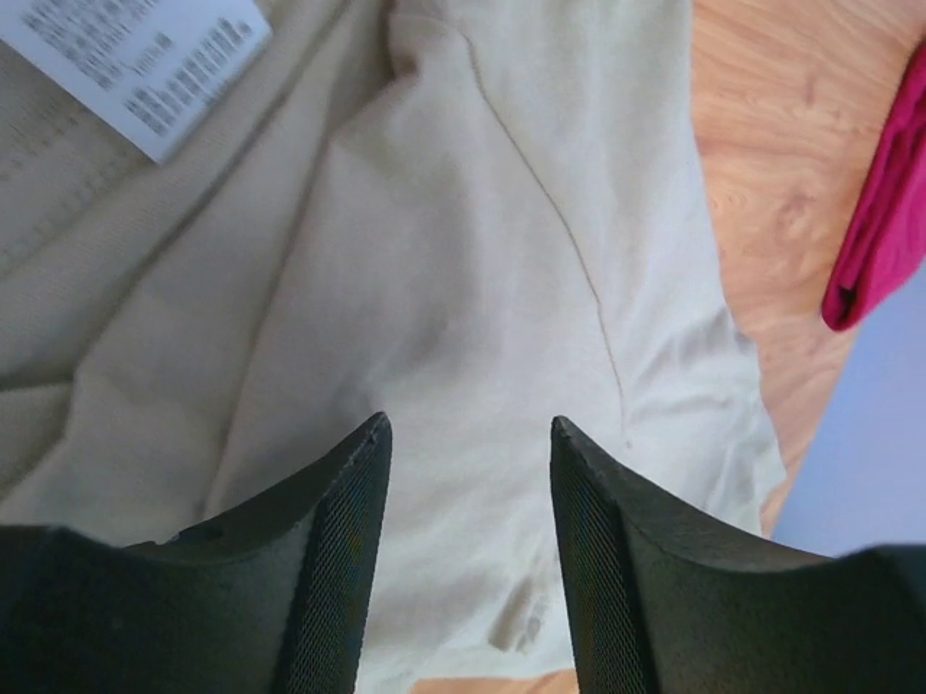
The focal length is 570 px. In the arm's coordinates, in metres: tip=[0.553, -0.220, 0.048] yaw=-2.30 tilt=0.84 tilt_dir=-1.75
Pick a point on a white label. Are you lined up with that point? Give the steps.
White label: pixel (146, 64)
Going straight down, the gripper lands at: (417, 397)
Error right in the image ≈ -0.053 m
Error up in the image ≈ 0.085 m
Image right, in the arm's axes = (cos(yaw), sin(yaw)) = (cos(-2.30), sin(-2.30)) = (-0.666, -0.746)
Image up, in the arm's axes = (-sin(yaw), cos(yaw)) = (0.746, -0.666)
Move = error right × image right + error up × image up = -0.053 × (-0.666, -0.746) + 0.085 × (0.746, -0.666) = (0.099, -0.017) m
Target = tip + move = (0.553, -0.220) + (0.099, -0.017) = (0.652, -0.237) m
Length of the move = √(0.099² + (-0.017)²) = 0.100 m
Lined up (within 0.02 m)? 0.100 ≥ 0.02, so no
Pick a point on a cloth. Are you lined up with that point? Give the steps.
Cloth: pixel (436, 220)
Going straight down, the gripper lands at: (417, 397)
Error right in the image ≈ 0.006 m
Error up in the image ≈ 0.051 m
Image right, in the arm's axes = (cos(yaw), sin(yaw)) = (cos(-2.30), sin(-2.30)) = (-0.666, -0.746)
Image up, in the arm's axes = (-sin(yaw), cos(yaw)) = (0.746, -0.666)
Move = error right × image right + error up × image up = 0.006 × (-0.666, -0.746) + 0.051 × (0.746, -0.666) = (0.034, -0.038) m
Target = tip + move = (0.553, -0.220) + (0.034, -0.038) = (0.587, -0.258) m
Length of the move = √(0.034² + (-0.038)²) = 0.051 m
Lined up (within 0.02 m)? 0.051 ≥ 0.02, so no
